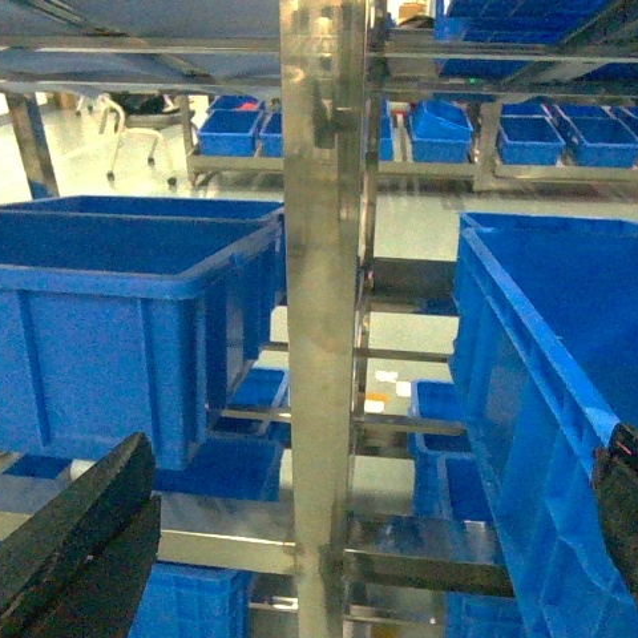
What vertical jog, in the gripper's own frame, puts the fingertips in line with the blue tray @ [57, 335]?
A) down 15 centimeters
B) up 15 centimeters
A) down 15 centimeters
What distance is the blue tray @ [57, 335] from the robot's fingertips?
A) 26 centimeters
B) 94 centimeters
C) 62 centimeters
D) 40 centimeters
D) 40 centimeters
